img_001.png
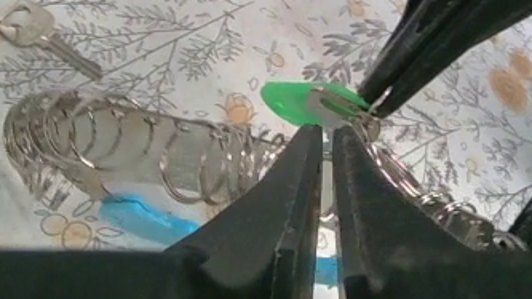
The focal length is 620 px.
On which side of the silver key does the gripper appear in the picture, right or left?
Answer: Right.
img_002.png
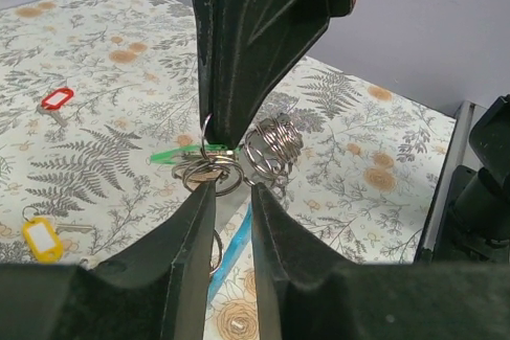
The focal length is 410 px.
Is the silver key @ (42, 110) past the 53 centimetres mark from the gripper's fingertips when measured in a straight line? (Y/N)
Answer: N.
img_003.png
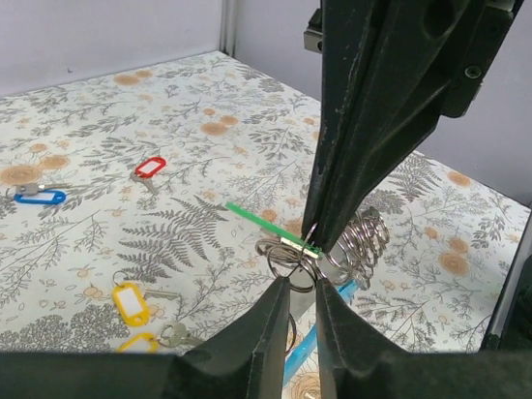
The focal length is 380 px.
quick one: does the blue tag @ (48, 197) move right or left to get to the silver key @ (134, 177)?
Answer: Right.
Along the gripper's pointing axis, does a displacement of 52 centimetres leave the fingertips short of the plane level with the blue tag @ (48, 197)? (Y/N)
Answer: N.
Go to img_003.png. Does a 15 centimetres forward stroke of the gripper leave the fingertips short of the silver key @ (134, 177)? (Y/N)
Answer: Y.
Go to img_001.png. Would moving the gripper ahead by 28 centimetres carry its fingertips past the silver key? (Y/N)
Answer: Y.
